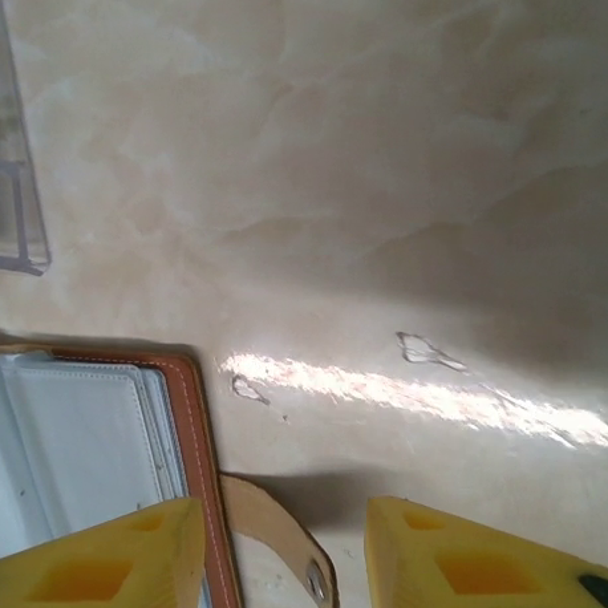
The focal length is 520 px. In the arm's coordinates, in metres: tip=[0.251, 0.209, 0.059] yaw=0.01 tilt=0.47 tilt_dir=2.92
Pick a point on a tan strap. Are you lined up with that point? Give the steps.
Tan strap: pixel (256, 517)
Going straight down, the gripper lands at: (368, 401)
Gap right in the image ≈ -0.032 m
Gap up in the image ≈ -0.048 m
Image right, in the arm's axes = (cos(yaw), sin(yaw)) = (cos(0.01), sin(0.01)) = (1.000, 0.010)
Image up, in the arm's axes = (-sin(yaw), cos(yaw)) = (-0.010, 1.000)
Move = gap right * image right + gap up * image up = -0.032 * (1.000, 0.010) + (-0.048) * (-0.010, 1.000) = (-0.032, -0.048) m
Goal = tip + move = (0.251, 0.209) + (-0.032, -0.048) = (0.219, 0.161) m
Length of the move = sqrt((-0.032)^2 + (-0.048)^2) = 0.058 m
Lined up (within 0.02 m)? 0.058 >= 0.02, so no
